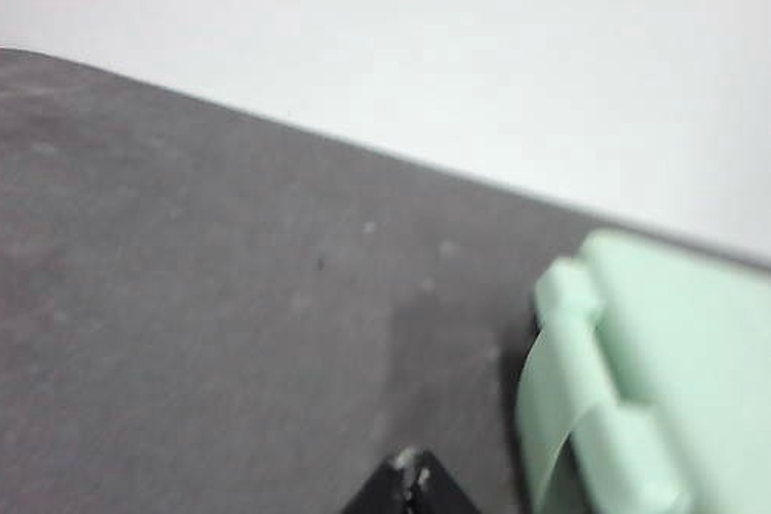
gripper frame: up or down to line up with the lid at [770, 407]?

down

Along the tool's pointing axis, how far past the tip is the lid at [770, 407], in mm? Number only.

146

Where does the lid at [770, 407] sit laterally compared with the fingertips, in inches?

5.7 right

